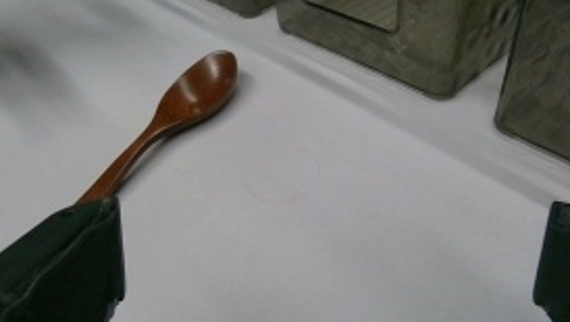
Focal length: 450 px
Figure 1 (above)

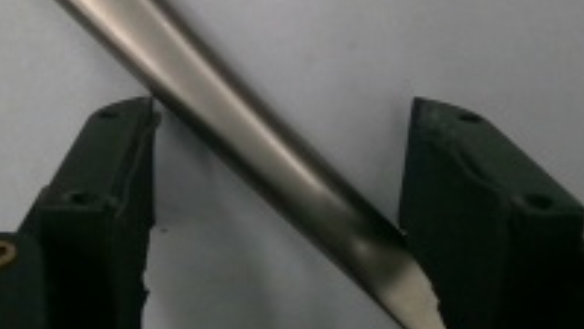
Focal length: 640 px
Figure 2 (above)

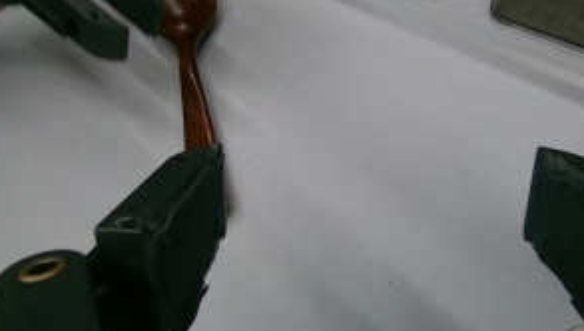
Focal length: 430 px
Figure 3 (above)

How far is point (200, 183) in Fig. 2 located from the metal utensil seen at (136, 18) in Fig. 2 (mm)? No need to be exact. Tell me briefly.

Estimated: 34 mm.

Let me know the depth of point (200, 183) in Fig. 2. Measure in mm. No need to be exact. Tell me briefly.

That's 116 mm.

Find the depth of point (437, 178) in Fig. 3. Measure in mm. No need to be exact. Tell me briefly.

About 161 mm.

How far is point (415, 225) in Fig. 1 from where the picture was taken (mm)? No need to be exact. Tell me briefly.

It's 201 mm away.

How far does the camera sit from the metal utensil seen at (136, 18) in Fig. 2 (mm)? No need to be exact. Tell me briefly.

About 119 mm.

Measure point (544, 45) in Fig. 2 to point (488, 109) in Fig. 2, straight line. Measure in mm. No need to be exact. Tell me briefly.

roughly 17 mm

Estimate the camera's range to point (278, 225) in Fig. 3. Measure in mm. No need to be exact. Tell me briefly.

165 mm.

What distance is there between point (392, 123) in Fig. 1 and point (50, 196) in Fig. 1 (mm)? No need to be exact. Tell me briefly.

Roughly 194 mm.

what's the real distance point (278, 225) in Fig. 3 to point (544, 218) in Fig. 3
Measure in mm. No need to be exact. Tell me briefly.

Straight line: 99 mm.

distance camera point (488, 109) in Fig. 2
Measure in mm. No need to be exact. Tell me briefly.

Roughly 137 mm from the viewpoint.

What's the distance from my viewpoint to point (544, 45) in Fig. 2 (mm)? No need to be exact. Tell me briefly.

135 mm from the camera.

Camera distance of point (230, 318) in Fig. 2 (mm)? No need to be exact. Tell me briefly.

That's 137 mm.

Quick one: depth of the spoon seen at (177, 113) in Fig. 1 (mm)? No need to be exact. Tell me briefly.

The camera is 268 mm from the spoon seen at (177, 113) in Fig. 1.

